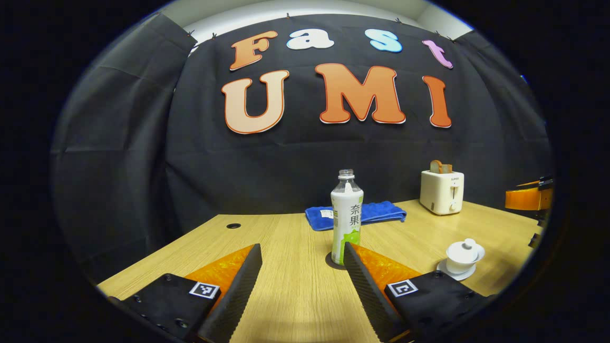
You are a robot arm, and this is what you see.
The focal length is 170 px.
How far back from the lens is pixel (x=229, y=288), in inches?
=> 2.7 in
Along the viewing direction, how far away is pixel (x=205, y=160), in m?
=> 0.649 m
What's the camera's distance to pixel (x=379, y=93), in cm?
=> 62.5 cm
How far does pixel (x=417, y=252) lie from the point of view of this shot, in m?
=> 0.285 m
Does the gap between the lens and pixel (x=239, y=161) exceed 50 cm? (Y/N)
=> Y
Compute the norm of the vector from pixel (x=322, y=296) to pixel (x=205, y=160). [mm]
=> 706 mm
